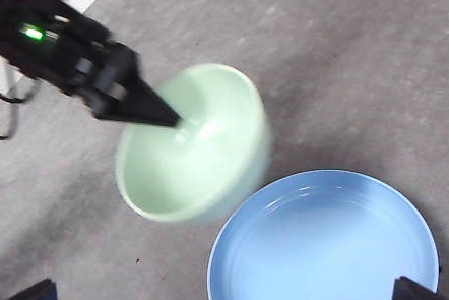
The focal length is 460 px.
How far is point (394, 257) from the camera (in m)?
0.398
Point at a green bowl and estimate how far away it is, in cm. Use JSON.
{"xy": [190, 171], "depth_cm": 43.2}
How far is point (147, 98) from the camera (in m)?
0.396
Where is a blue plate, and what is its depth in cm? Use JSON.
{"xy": [308, 259], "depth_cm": 42.5}
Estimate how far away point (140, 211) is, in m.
0.383
